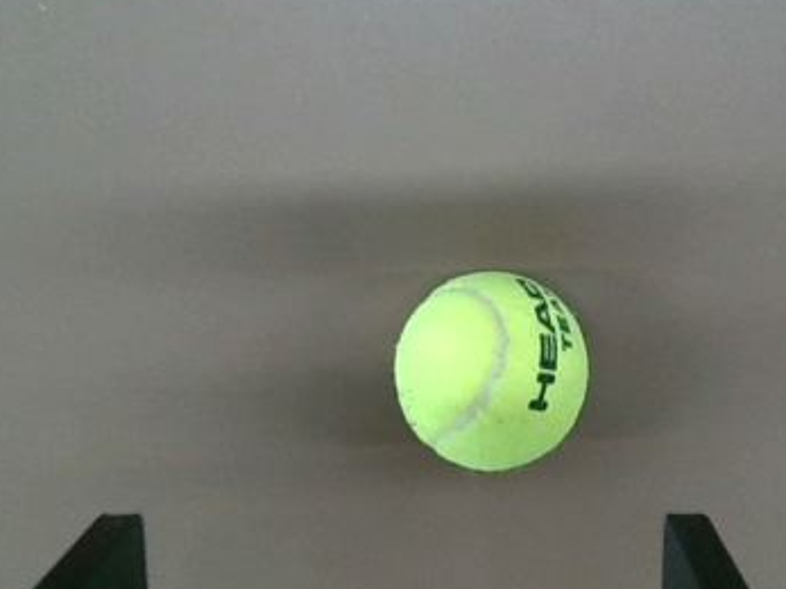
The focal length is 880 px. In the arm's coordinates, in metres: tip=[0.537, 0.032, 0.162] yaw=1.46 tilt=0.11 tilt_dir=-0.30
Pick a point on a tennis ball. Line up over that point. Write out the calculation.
Tennis ball: at (492, 347)
Going straight down, the gripper lands at: (438, 311)
Error right in the picture ≈ 0.017 m
Error up in the picture ≈ -0.008 m
Picture right, in the arm's axes = (cos(yaw), sin(yaw)) = (cos(1.46), sin(1.46)) = (0.111, 0.994)
Picture up, in the arm's axes = (-sin(yaw), cos(yaw)) = (-0.994, 0.111)
Move = error right × picture right + error up × picture up = 0.017 × (0.111, 0.994) + (-0.008) × (-0.994, 0.111) = (0.010, 0.016) m
New position = tip + move = (0.537, 0.032) + (0.010, 0.016) = (0.547, 0.048) m
Length of the move = √(0.010² + 0.016²) = 0.019 m
Lined up to begin with (within 0.02 m)? 0.019 < 0.02, so yes
